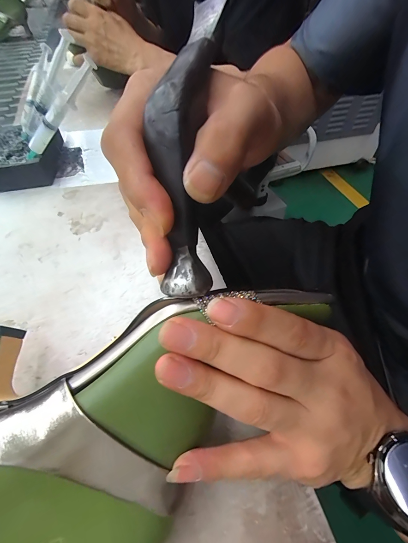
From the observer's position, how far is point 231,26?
473 millimetres

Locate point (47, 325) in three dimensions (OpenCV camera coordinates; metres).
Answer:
(-0.136, 0.047, 0.225)

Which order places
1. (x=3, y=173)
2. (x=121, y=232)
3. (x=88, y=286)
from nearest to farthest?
(x=88, y=286) < (x=121, y=232) < (x=3, y=173)

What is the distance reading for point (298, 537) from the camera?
0.477 feet

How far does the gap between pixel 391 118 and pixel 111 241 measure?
0.291 metres

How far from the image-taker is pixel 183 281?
5.40 inches

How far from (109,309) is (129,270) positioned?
0.045 m

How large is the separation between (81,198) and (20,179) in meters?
0.083

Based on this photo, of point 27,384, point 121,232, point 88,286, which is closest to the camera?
point 27,384

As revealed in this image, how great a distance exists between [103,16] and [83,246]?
1.535 feet

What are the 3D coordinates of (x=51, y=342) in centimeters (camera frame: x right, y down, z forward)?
(-12.7, 5.9, 21.7)

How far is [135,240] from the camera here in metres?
0.287

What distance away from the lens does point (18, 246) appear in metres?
0.282

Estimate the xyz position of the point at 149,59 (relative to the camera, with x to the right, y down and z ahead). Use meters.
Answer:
(-0.103, -0.401, 0.493)

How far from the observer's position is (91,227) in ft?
0.991

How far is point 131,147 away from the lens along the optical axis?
118mm

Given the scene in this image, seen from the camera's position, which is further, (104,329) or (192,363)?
(104,329)

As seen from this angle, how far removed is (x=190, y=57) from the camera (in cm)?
12.7

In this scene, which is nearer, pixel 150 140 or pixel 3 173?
pixel 150 140

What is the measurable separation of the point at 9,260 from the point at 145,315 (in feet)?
0.700

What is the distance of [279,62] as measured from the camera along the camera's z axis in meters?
0.297

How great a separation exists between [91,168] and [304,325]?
370 mm

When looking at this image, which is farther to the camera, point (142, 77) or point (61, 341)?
point (61, 341)
